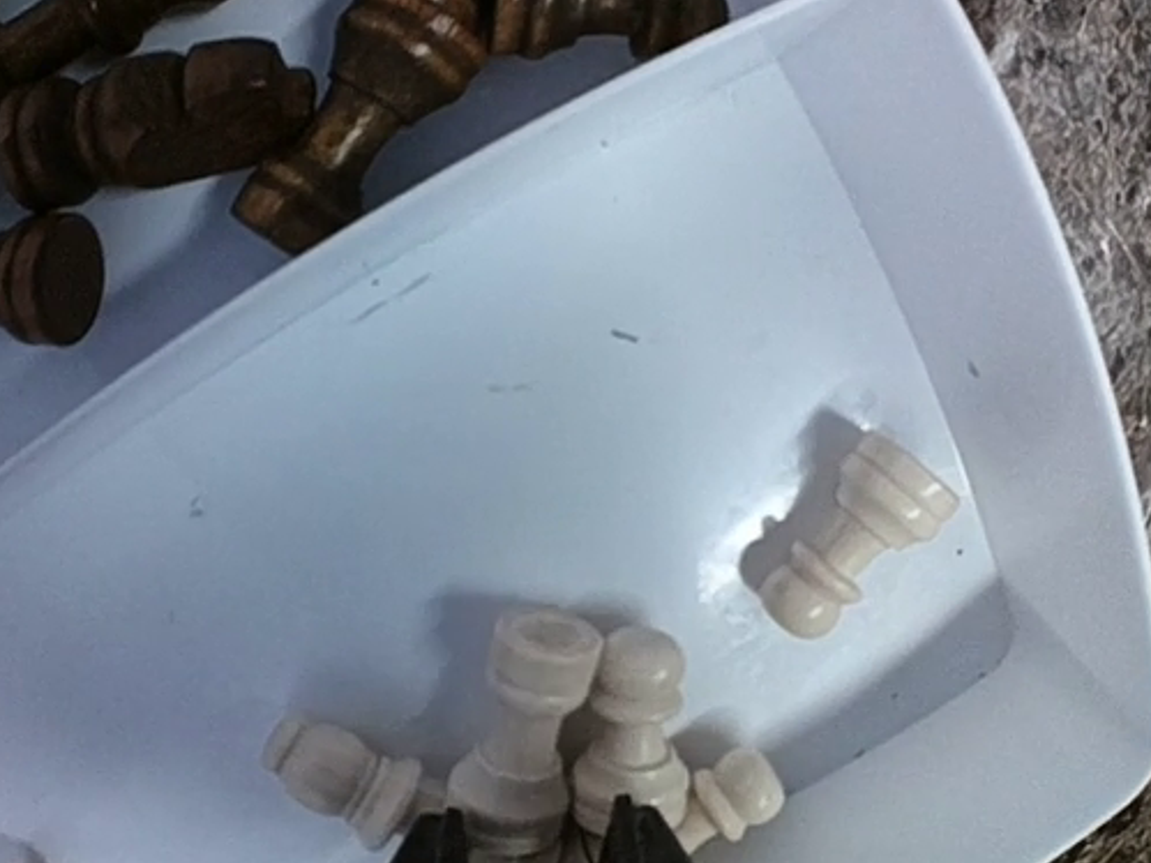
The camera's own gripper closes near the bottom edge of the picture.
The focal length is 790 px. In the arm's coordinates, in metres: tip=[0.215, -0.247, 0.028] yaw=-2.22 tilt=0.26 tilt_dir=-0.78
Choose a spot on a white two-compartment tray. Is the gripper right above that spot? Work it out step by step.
White two-compartment tray: at (589, 356)
Going straight down, the gripper lands at: (539, 842)
Error right in the image ≈ 0.008 m
Error up in the image ≈ 0.060 m
Image right, in the arm's axes = (cos(yaw), sin(yaw)) = (cos(-2.22), sin(-2.22)) = (-0.605, -0.797)
Image up, in the arm's axes = (-sin(yaw), cos(yaw)) = (0.797, -0.605)
Move = error right × image right + error up × image up = 0.008 × (-0.605, -0.797) + 0.060 × (0.797, -0.605) = (0.043, -0.043) m
Goal = tip + move = (0.215, -0.247) + (0.043, -0.043) = (0.258, -0.290) m
Distance to move = √(0.043² + (-0.043)²) = 0.061 m
Lined up (within 0.02 m)? 0.061 ≥ 0.02, so no
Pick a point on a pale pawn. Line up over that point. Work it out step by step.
Pale pawn: at (896, 506)
Going straight down, the gripper lands at: (539, 842)
Error right in the image ≈ 0.046 m
Error up in the image ≈ 0.041 m
Image right, in the arm's axes = (cos(yaw), sin(yaw)) = (cos(-2.22), sin(-2.22)) = (-0.605, -0.797)
Image up, in the arm's axes = (-sin(yaw), cos(yaw)) = (0.797, -0.605)
Move = error right × image right + error up × image up = 0.046 × (-0.605, -0.797) + 0.041 × (0.797, -0.605) = (0.005, -0.061) m
Goal = tip + move = (0.215, -0.247) + (0.005, -0.061) = (0.220, -0.308) m
Distance to move = √(0.005² + (-0.061)²) = 0.061 m
Already lined up (within 0.02 m)? 0.061 ≥ 0.02, so no
